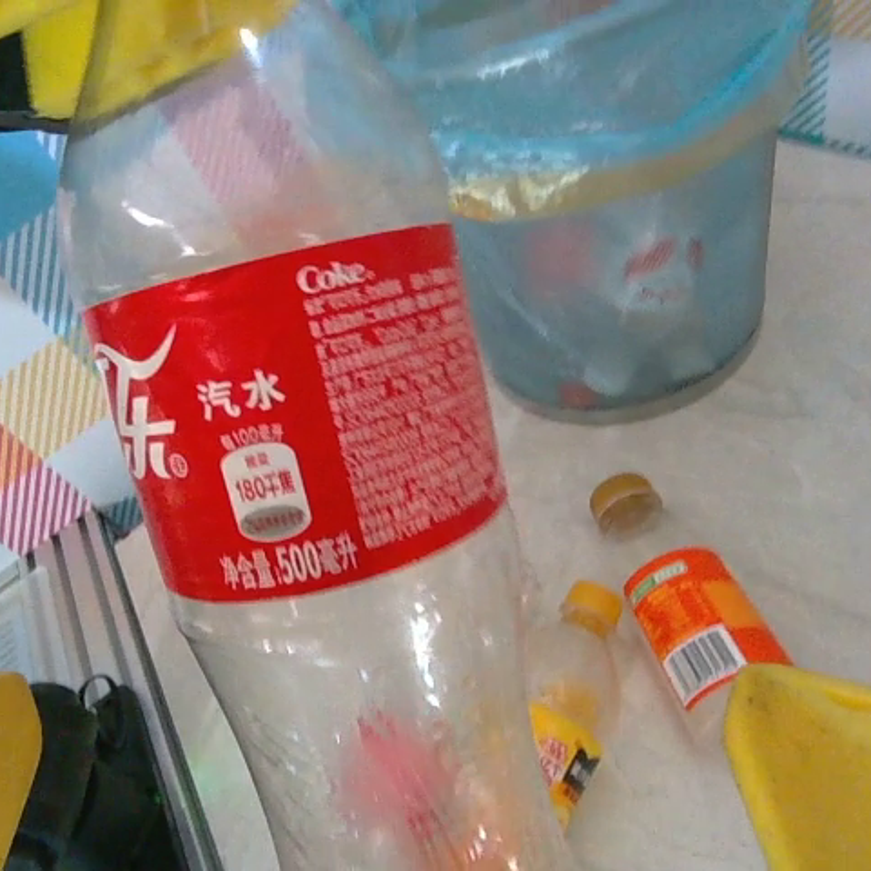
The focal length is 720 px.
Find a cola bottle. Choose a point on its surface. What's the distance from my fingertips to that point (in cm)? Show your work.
Where the fingertips would meet: at (378, 706), depth ≈ 9.3 cm
Cola bottle: at (294, 418), depth ≈ 9.0 cm
Forward = object depth − fingertip depth = 9.0 − 9.3 = -0.3 cm
Right of the fingertips ≈ -1.1 cm
Down from the fingertips ≈ -3.8 cm
Total distance = √(forward² + right² + down²) = √((-0.3)² + (-1.1)² + (-3.8)²) = 4.0 cm
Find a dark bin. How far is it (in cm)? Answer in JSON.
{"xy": [648, 309], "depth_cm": 42.3}
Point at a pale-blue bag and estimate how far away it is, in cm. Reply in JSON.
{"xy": [576, 73], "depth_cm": 29.9}
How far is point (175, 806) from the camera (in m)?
0.46
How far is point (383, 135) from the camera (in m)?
0.10
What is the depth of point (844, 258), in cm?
52.9
